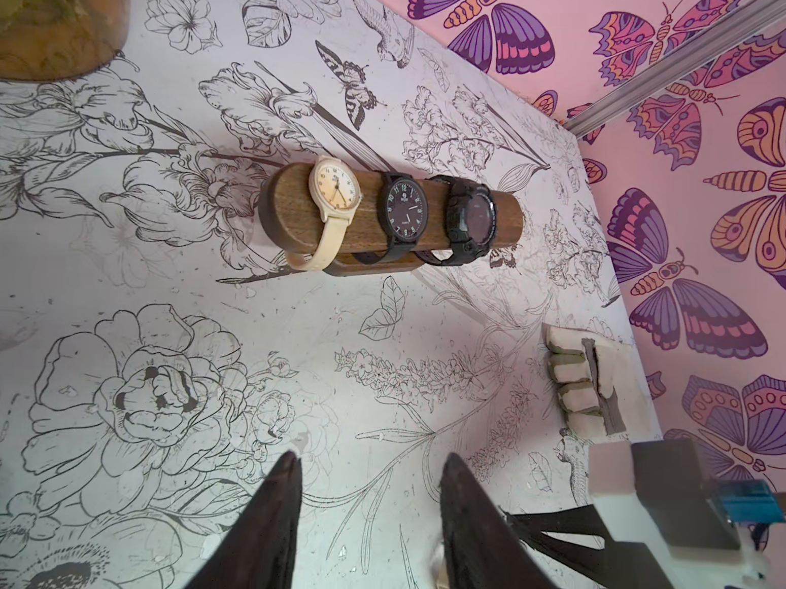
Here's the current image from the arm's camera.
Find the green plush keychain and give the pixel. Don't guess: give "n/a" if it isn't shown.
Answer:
n/a
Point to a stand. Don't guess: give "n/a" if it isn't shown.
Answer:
[295, 208]
